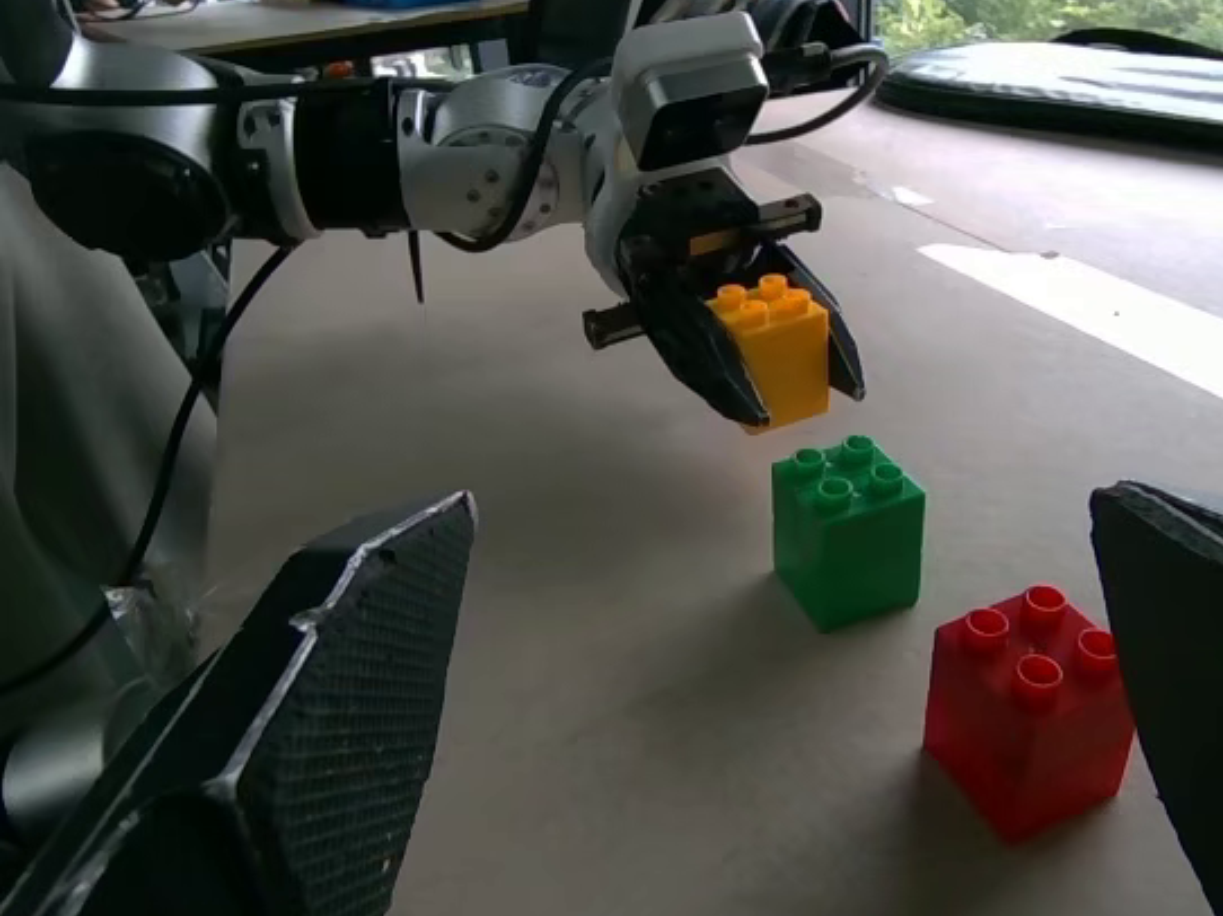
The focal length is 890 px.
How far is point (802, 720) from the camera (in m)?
0.215
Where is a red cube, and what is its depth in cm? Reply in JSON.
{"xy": [1030, 723], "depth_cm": 17.0}
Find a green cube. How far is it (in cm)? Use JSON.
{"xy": [845, 501], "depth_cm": 22.9}
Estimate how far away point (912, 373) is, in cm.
35.9
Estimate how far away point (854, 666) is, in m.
0.230
